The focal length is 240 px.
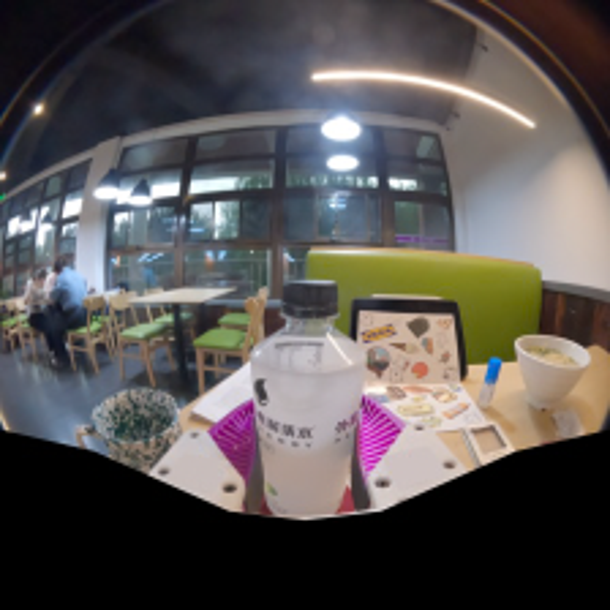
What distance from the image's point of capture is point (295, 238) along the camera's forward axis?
2934mm

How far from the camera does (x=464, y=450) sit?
0.190 metres

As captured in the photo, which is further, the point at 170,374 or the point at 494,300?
the point at 170,374

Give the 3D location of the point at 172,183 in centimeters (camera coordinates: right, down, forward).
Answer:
(-201.4, -180.7, 282.6)

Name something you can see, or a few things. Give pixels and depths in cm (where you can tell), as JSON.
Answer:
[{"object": "speckled mug", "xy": [134, 423], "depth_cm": 16.4}, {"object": "white bowl", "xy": [554, 366]}, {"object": "table", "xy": [458, 442], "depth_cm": 20.9}, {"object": "water bottle", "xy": [306, 409]}, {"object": "dark upright menu card", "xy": [409, 344], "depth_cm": 43.7}, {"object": "flat white tray", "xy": [439, 415], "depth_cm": 27.9}]

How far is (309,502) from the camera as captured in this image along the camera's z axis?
0.360 feet

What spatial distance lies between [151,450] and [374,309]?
0.464 metres

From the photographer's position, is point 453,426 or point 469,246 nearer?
point 453,426

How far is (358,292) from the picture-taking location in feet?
3.380

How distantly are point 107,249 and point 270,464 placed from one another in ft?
14.602

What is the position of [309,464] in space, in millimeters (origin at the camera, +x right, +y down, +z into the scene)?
(1, 83, 103)

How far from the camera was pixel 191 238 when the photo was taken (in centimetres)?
306.7

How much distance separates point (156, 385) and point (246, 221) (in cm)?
228.7

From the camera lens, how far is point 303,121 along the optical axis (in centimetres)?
249.7

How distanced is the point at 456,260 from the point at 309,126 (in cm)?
290.3

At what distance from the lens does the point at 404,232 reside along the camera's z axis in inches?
108.67

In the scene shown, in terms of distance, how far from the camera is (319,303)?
11.0 centimetres

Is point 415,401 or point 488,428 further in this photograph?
point 415,401
